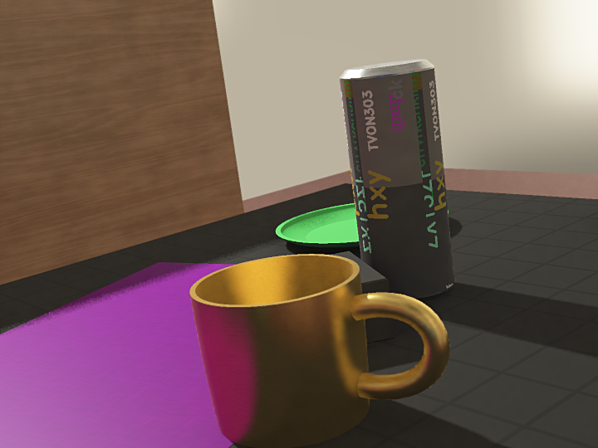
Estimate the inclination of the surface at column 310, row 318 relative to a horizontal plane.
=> around 89 deg
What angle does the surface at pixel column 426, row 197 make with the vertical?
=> around 0 deg
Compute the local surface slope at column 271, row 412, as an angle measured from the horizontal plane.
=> around 86 deg
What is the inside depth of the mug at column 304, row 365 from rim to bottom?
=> around 5.1 cm
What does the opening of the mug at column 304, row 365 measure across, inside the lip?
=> around 6.6 cm
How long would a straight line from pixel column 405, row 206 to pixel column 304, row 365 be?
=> around 16.5 cm
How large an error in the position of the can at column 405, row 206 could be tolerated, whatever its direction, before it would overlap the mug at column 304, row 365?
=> around 9.8 cm
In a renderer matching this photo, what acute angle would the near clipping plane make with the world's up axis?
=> around 13 deg
